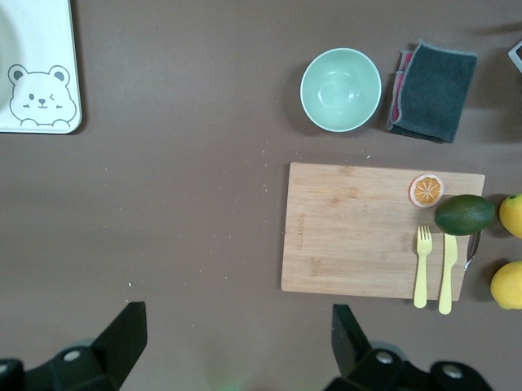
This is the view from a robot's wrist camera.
Question: distance from fingertips to the wooden cutting board near (354, 220)?
Answer: 42.2 centimetres.

